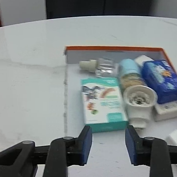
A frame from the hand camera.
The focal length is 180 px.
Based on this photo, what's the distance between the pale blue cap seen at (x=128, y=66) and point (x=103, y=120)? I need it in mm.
132
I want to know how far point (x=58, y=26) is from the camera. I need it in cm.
55.6
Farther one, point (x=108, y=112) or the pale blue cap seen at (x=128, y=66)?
pale blue cap seen at (x=128, y=66)
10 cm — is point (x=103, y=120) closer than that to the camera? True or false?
False.
